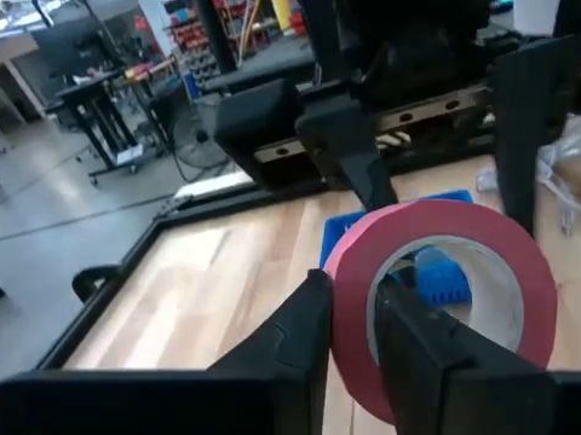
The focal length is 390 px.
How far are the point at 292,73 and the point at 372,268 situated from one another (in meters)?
0.822

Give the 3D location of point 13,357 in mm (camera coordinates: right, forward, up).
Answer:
(-1392, 2047, -707)

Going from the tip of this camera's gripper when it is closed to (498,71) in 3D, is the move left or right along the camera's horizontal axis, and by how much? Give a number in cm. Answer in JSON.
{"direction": "right", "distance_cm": 6.9}

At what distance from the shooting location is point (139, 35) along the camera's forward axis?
4.216 meters

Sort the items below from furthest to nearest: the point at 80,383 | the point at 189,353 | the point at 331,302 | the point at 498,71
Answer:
the point at 189,353, the point at 498,71, the point at 331,302, the point at 80,383

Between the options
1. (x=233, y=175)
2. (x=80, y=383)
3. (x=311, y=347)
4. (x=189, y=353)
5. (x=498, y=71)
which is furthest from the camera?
(x=233, y=175)

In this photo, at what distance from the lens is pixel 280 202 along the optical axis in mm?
658

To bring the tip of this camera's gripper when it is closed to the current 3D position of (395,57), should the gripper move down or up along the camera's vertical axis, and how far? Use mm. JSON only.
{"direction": "up", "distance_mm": 88}

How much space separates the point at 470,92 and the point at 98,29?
14.784 ft

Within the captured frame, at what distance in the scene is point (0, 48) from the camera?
490.7 cm

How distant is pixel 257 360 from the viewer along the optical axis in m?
0.061

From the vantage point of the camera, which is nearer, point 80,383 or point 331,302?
point 80,383

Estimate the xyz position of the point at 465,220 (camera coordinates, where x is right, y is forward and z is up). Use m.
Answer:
(0.046, 0.101, -0.001)

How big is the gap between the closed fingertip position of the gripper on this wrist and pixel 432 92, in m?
0.115

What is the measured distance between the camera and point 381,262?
0.099m

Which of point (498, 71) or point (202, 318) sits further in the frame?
point (202, 318)

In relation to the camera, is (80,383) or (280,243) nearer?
(80,383)

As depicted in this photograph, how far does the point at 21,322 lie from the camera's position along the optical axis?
2335mm

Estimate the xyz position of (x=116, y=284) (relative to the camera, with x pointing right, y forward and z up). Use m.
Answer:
(-0.254, 0.591, -0.099)

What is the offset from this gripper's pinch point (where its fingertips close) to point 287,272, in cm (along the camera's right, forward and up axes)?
(-2.0, 37.9, -4.8)

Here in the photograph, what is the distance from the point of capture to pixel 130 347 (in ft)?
1.532

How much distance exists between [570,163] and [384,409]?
43.4 cm

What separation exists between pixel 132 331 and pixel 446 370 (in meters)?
0.498

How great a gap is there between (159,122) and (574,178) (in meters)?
3.856

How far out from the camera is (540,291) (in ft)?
0.335

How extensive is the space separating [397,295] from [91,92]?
4.128m

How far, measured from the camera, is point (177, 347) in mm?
439
